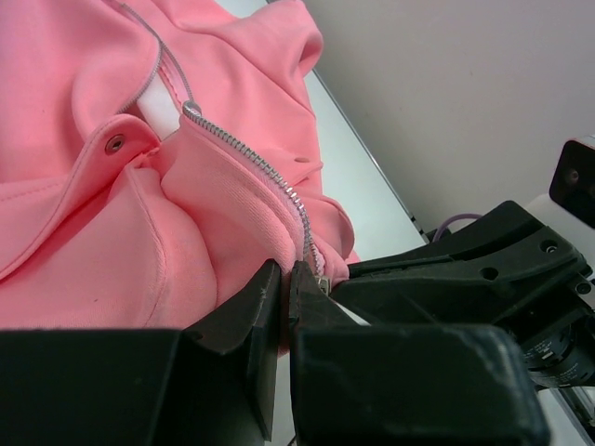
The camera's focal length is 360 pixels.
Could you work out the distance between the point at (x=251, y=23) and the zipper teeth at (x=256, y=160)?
0.376 m

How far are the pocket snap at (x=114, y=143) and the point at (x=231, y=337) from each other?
0.166 m

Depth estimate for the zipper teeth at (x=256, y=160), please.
0.149 m

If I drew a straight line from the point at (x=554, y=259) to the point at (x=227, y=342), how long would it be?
0.180 m

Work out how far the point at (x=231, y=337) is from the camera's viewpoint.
0.074 m

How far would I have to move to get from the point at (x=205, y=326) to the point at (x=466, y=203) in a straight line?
0.696 m

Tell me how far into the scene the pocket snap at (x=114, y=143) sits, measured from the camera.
0.198 m

